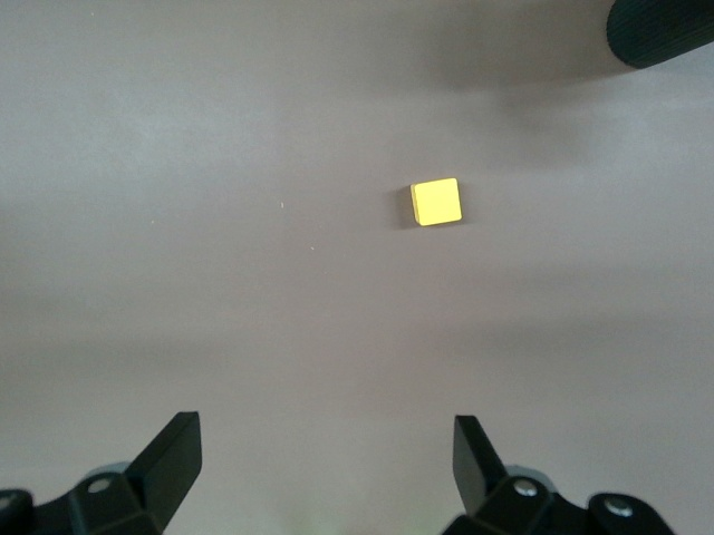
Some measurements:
1. How deep is the yellow block relative to the fingertips, in the gripper's pointing direction, in cm? Leave out the unit.
35.7
2. How far is the yellow block laterally from where the fingertips are, in cm?
10.6 to the right
